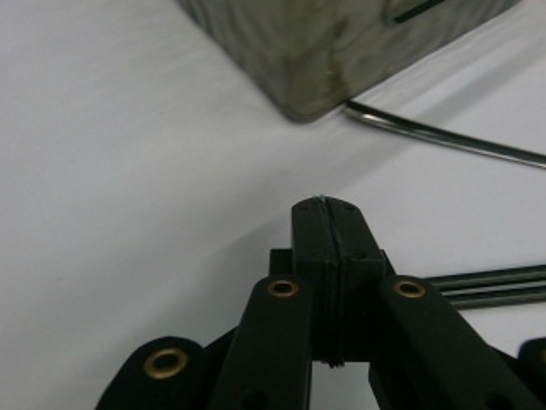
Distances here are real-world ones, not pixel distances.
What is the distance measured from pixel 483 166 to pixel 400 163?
3.3cm

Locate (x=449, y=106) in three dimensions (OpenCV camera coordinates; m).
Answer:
(0.076, -0.042, 0.156)

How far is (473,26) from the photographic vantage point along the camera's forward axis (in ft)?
0.57

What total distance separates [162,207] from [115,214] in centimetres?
1.7

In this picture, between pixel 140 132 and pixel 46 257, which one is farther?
pixel 140 132

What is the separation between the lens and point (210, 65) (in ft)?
0.55

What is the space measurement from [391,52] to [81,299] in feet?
0.48

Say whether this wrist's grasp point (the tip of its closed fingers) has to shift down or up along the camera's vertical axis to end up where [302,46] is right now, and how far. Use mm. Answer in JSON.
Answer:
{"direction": "up", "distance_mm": 59}

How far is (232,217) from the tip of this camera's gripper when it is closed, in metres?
0.04

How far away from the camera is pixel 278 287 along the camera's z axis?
7.4cm

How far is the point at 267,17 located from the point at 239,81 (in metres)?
0.04

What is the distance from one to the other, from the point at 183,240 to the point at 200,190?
20mm

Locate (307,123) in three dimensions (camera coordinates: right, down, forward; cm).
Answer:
(1.5, -3.3, 15.3)

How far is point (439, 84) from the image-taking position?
161mm

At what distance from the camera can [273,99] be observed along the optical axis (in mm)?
155

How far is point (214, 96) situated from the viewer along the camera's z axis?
161 millimetres

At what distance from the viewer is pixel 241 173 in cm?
14.3

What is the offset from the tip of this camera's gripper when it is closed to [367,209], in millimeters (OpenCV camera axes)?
(20, -6, 21)

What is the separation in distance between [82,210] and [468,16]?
0.599ft

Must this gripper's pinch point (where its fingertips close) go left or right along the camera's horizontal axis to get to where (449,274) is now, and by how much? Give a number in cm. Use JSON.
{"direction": "right", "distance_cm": 4.5}

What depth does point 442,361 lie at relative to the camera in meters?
0.05

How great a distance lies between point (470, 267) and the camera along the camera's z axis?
0.403 feet

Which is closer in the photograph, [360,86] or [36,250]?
[36,250]

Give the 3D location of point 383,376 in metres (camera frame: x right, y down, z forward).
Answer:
(0.021, 0.033, 0.070)

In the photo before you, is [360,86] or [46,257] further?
[360,86]
